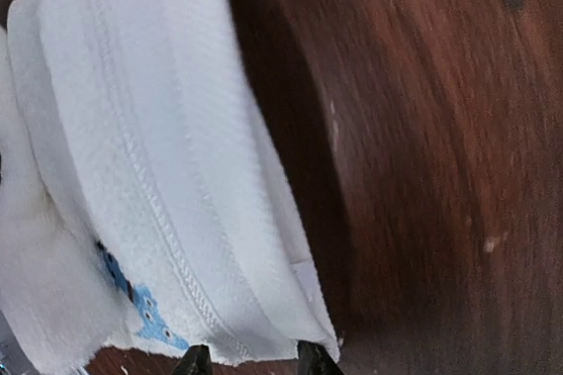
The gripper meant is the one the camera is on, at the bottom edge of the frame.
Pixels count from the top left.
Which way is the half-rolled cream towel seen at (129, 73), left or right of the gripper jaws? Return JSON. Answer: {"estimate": "left"}
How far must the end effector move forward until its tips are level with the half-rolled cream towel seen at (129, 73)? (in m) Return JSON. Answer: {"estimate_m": 0.02}
